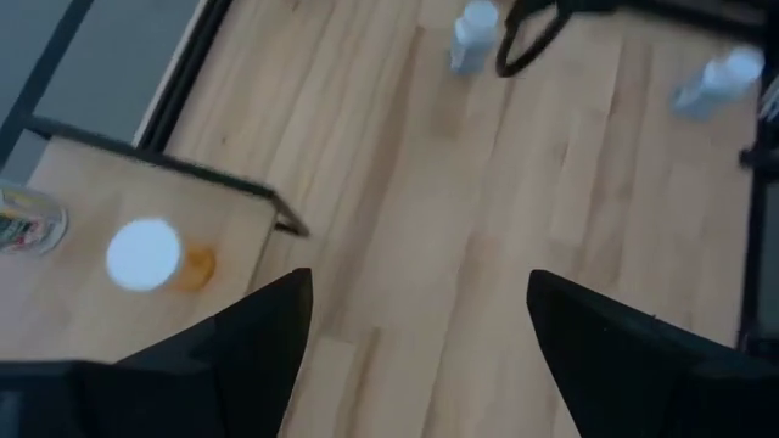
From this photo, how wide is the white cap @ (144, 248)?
It measures about 1.8 inches.

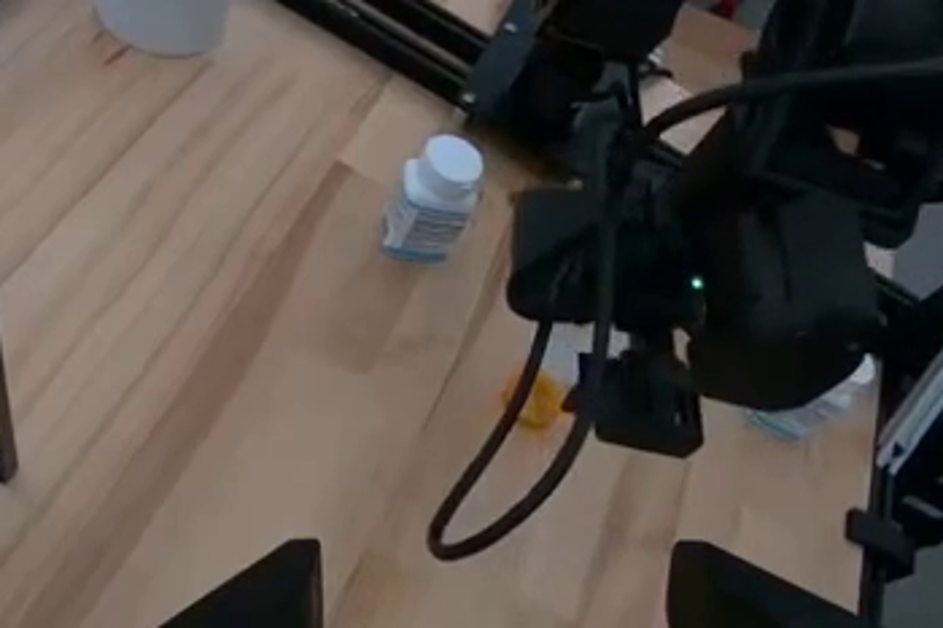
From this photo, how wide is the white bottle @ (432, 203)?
It measures about 2.0 inches.

